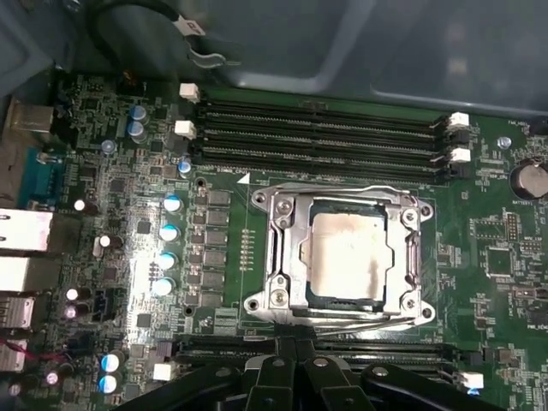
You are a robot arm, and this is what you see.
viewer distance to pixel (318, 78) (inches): 7
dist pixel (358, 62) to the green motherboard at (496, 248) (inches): 5
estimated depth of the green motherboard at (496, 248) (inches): 8
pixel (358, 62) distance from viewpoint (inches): 7
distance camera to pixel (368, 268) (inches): 7
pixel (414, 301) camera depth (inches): 7
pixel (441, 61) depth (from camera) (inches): 6
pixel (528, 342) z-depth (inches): 7
